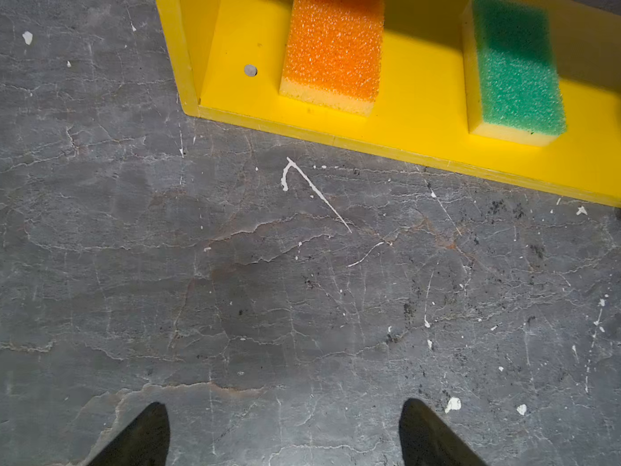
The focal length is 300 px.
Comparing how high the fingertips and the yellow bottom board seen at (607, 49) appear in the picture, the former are lower.
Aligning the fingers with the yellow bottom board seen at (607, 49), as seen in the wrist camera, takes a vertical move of 12.4 cm up.
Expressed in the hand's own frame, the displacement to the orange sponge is 3.6 cm to the right, 10.5 cm up and 18.2 cm forward.
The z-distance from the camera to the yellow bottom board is 29.0 cm.
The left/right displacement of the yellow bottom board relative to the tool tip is 31.9 cm to the right.
